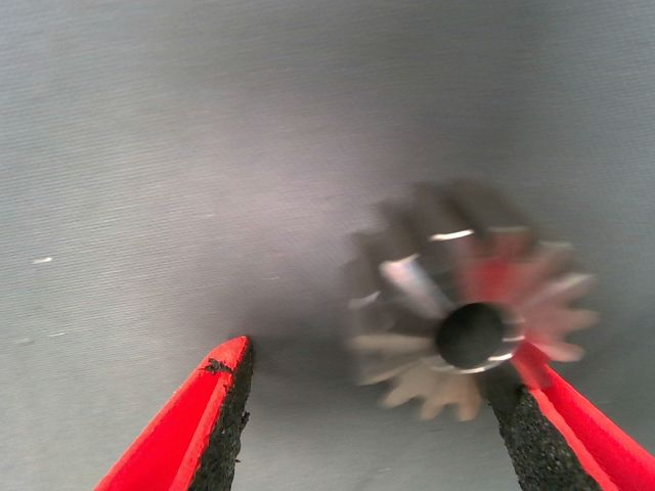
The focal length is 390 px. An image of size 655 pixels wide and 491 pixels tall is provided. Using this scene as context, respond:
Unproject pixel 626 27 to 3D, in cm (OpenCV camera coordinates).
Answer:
(5.3, -3.9, 7.1)

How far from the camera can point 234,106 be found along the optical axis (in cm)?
7.3

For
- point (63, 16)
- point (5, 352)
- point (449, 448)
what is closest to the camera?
point (63, 16)

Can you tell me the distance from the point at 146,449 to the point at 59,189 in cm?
5.3

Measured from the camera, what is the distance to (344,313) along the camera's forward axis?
9.3 centimetres

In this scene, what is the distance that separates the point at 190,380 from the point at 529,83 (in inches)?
3.42

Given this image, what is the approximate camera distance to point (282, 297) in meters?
0.092

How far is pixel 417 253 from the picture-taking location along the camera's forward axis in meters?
0.072

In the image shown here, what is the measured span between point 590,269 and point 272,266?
0.075m

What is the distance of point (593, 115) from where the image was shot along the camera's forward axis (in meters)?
0.077

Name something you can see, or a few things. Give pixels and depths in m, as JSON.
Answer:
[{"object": "smaller gear", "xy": [450, 308], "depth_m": 0.074}]

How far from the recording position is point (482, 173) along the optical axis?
81 mm

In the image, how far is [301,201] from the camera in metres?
0.081

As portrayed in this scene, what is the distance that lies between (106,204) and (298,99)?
4.4 centimetres

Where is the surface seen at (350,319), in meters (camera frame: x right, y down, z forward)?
(0.004, 0.019, 0.094)

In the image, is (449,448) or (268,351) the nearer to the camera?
(268,351)

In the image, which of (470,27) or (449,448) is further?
(449,448)

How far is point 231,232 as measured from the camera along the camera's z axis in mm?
84
